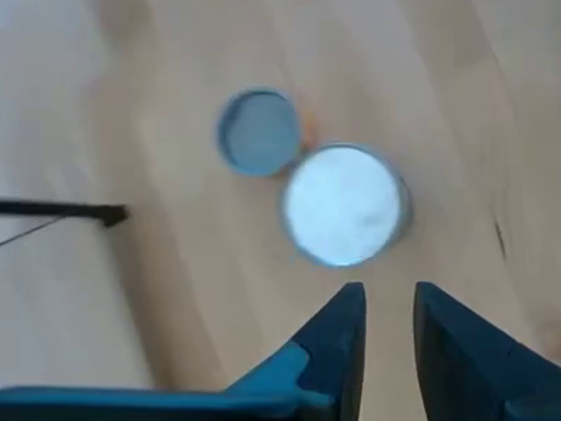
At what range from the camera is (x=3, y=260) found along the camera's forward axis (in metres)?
0.393

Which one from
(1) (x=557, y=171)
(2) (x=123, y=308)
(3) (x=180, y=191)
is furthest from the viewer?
(3) (x=180, y=191)

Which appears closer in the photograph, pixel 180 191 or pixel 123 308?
pixel 123 308

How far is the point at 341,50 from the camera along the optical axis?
1.149 feet

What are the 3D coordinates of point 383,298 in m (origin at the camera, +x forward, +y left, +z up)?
(0.338, -0.077, -0.066)

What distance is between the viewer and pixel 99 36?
42.0 centimetres

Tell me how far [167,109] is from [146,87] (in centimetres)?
2.7

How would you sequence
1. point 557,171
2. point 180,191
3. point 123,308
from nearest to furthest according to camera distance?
point 557,171 → point 123,308 → point 180,191

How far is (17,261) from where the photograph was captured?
1.274 ft

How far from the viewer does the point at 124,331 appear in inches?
14.08

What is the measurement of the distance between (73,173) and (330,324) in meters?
0.397

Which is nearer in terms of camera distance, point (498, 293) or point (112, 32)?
point (498, 293)

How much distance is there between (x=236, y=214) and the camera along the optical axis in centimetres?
37.7

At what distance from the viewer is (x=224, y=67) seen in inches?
15.02

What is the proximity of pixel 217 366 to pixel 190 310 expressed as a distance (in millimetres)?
50

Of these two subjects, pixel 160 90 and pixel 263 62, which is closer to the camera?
pixel 263 62

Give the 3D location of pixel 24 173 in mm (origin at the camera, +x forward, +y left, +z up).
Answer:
(443, 224, 33)

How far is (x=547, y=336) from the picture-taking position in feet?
0.980

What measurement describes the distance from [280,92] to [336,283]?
14.7 cm

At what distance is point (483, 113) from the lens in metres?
0.315

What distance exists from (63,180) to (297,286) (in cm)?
22.9

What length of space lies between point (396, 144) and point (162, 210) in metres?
0.199

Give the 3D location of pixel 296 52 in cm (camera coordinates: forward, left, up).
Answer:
(36.2, -1.3, 12.3)
